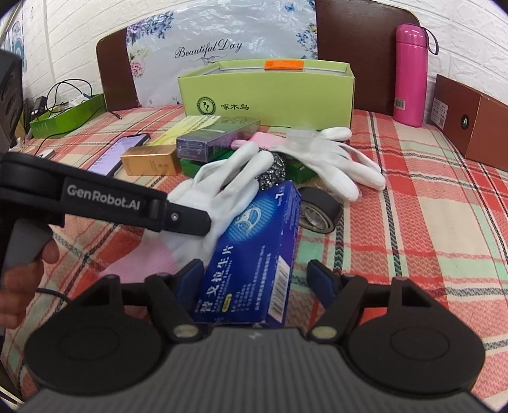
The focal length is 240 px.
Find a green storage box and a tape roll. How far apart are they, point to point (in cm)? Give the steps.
Green storage box: pixel (314, 96), depth: about 30.0 cm
Tape roll: pixel (320, 210), depth: about 17.9 cm
Gap in the image plane: about 16.1 cm
Depth gap = 30.0 - 17.9 = 12.1 cm
Straight-line distance = sqrt(gap in the image plane^2 + depth gap^2) = sqrt(16.1^2 + 12.1^2) = 20.1 cm
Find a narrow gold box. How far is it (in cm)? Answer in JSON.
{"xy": [152, 161], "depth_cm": 26.1}
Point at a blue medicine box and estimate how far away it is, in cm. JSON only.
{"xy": [246, 283], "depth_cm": 11.3}
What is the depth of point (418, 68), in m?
0.286
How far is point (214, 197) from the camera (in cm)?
17.1
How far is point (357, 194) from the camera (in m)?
0.193
